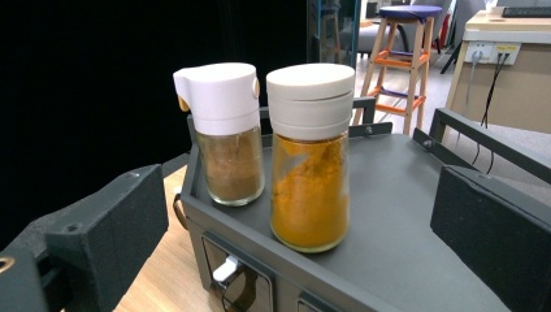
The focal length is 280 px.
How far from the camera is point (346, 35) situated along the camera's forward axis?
2.061 meters

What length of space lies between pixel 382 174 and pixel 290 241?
16.5 cm

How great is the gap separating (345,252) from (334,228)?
0.027 meters

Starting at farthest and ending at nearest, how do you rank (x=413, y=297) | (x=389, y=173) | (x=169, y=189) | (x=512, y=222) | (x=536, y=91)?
1. (x=536, y=91)
2. (x=169, y=189)
3. (x=389, y=173)
4. (x=413, y=297)
5. (x=512, y=222)

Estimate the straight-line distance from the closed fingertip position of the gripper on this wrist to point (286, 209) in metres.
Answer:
0.124

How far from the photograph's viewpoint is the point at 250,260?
22.0 cm

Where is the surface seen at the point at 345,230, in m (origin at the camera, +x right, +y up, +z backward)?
(0.062, -0.067, -0.251)

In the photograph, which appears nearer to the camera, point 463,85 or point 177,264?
point 177,264

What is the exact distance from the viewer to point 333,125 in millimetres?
193

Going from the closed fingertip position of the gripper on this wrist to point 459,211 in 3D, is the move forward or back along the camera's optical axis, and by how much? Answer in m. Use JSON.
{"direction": "back", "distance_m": 0.031}

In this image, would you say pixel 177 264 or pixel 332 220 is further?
pixel 177 264

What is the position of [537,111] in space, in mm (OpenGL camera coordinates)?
(1152, 197, -1235)

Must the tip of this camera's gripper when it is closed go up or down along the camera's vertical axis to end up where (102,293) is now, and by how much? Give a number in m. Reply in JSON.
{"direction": "down", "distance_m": 0.024}

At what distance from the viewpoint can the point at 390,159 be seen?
0.377 meters

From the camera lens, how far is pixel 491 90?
1.240 metres

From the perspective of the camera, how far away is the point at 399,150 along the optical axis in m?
0.399

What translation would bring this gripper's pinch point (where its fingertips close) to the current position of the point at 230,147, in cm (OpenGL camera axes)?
(-5.0, 1.4, -14.8)

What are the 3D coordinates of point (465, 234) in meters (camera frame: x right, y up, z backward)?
(0.054, -0.022, -0.080)

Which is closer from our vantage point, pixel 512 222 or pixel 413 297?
pixel 512 222

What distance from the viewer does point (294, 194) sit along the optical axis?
220mm

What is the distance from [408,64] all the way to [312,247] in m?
1.669

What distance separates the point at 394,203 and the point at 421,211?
2.7 centimetres

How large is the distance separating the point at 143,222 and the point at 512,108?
1659 millimetres

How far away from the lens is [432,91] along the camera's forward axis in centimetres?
277.3

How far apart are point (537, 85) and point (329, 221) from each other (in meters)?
1.491

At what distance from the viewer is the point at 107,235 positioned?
6.4cm

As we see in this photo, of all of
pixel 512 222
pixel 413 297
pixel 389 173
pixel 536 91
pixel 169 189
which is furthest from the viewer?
pixel 536 91
